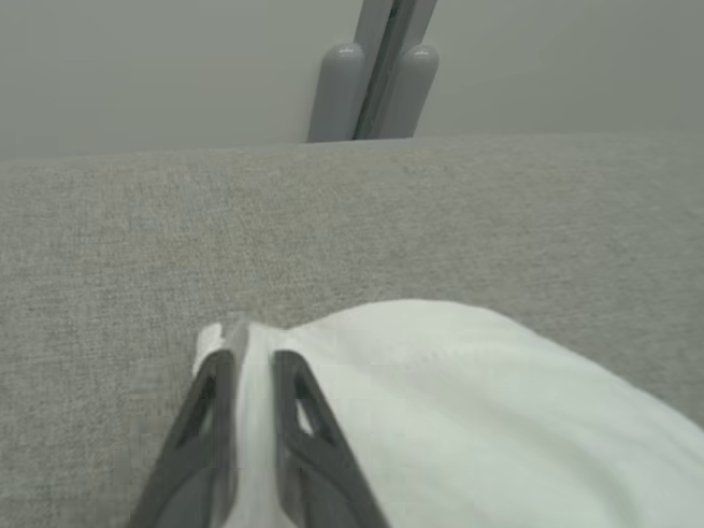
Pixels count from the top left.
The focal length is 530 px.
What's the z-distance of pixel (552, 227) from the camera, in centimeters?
20.2 centimeters from the camera.
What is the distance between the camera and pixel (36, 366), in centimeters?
12.0 centimeters or so.
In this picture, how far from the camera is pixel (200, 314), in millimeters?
About 141 millimeters from the camera.
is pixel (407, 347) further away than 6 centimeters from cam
yes
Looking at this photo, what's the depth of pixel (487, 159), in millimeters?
Maybe 231 millimeters.
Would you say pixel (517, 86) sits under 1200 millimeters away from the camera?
yes
